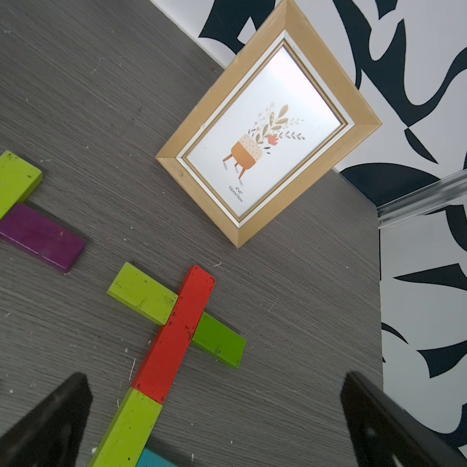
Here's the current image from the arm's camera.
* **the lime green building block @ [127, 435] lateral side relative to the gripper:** left
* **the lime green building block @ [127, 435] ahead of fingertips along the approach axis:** 0.053 m
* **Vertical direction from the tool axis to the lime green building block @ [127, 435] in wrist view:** down
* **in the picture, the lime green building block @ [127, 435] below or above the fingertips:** below
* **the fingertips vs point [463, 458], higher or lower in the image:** higher
